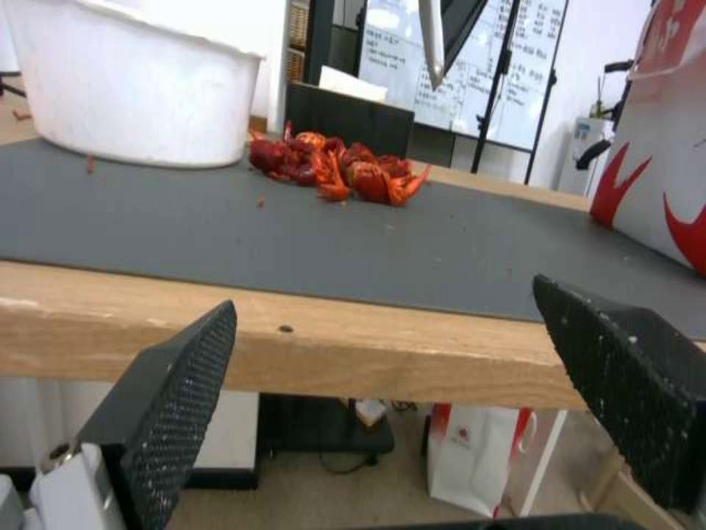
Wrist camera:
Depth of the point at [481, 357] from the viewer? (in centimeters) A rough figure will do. Roughly 16 cm
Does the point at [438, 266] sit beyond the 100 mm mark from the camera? Yes
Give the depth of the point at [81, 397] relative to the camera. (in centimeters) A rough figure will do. Roughly 88 cm
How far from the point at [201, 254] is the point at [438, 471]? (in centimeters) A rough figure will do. Roughly 109 cm
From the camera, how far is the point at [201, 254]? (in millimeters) Roughly 186 mm
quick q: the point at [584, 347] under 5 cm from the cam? No
